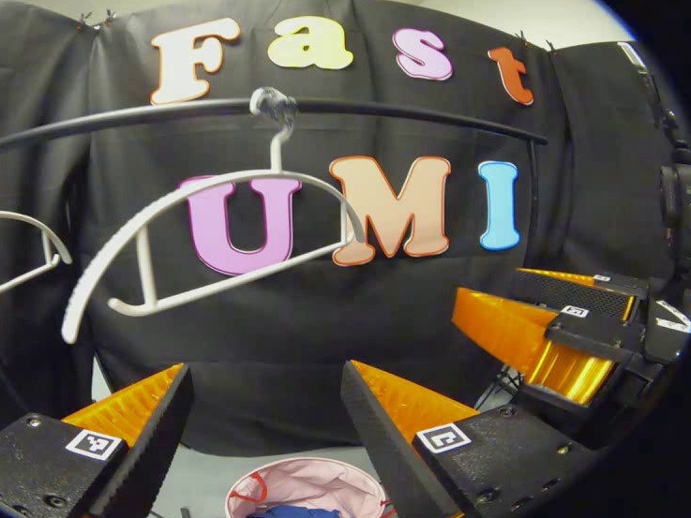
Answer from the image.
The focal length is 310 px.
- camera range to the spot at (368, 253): 75.3 centimeters
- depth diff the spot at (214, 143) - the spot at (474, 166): -11.0 centimeters
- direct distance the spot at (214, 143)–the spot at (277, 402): 86.2 centimeters
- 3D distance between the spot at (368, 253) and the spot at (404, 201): 18.3 centimeters
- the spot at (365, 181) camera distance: 74.0 centimeters
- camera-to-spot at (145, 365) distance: 68.7 centimeters
